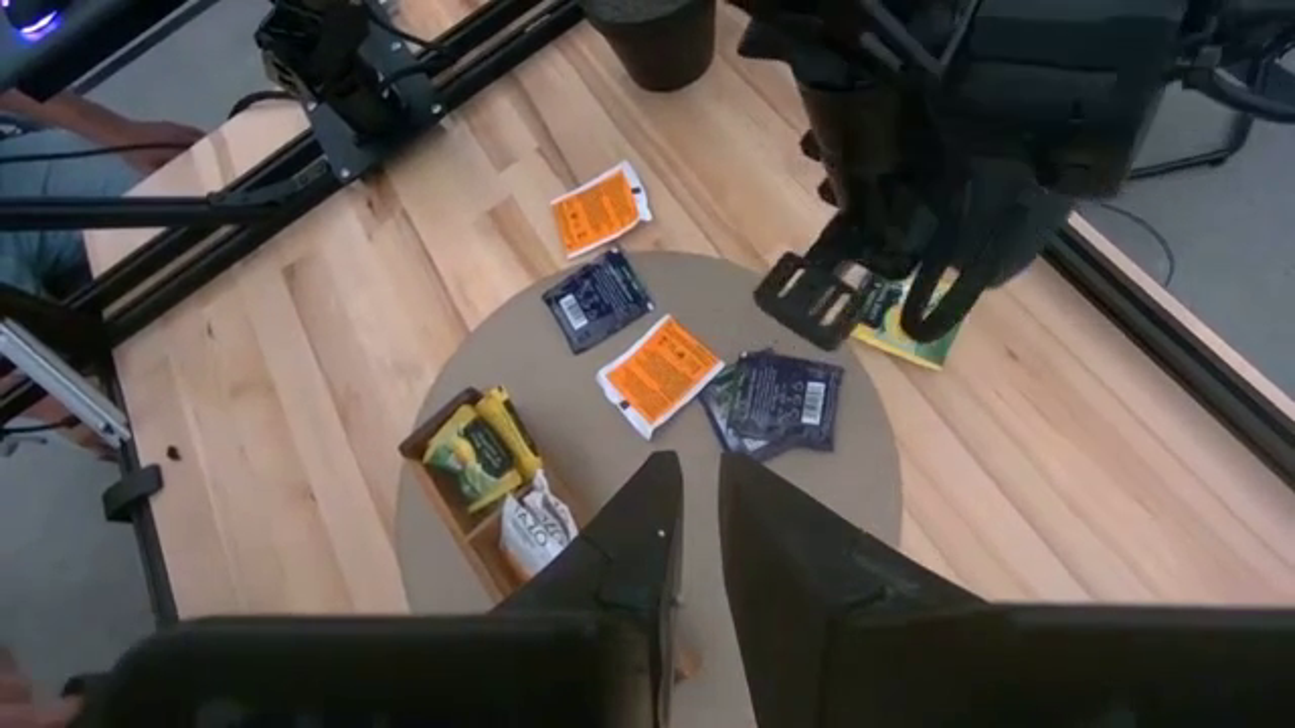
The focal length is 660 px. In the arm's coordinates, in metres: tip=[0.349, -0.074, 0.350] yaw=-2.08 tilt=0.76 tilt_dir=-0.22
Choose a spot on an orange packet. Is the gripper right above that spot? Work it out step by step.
Orange packet: at (654, 377)
Spot straight below the gripper: (800, 582)
Gap right in the picture ≈ -0.096 m
Gap up in the picture ≈ 0.151 m
Picture right, in the arm's axes = (cos(yaw), sin(yaw)) = (cos(-2.08), sin(-2.08)) = (-0.487, -0.873)
Picture up, in the arm's axes = (-sin(yaw), cos(yaw)) = (0.873, -0.487)
Move = gap right × picture right + gap up × picture up = -0.096 × (-0.487, -0.873) + 0.151 × (0.873, -0.487) = (0.179, 0.010) m
New position = tip + move = (0.349, -0.074) + (0.179, 0.010) = (0.528, -0.064) m
Length of the move = √(0.179² + 0.010²) = 0.179 m
Lined up (within 0.02 m)? 0.179 ≥ 0.02, so no
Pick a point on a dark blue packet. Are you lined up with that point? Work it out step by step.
Dark blue packet: at (599, 300)
Spot straight below the gripper: (800, 582)
Gap right in the picture ≈ -0.140 m
Gap up in the picture ≈ 0.220 m
Picture right, in the arm's axes = (cos(yaw), sin(yaw)) = (cos(-2.08), sin(-2.08)) = (-0.487, -0.873)
Picture up, in the arm's axes = (-sin(yaw), cos(yaw)) = (0.873, -0.487)
Move = gap right × picture right + gap up × picture up = -0.140 × (-0.487, -0.873) + 0.220 × (0.873, -0.487) = (0.260, 0.015) m
New position = tip + move = (0.349, -0.074) + (0.260, 0.015) = (0.609, -0.059) m
Length of the move = √(0.260² + 0.015²) = 0.260 m
Lined up (within 0.02 m)? 0.260 ≥ 0.02, so no
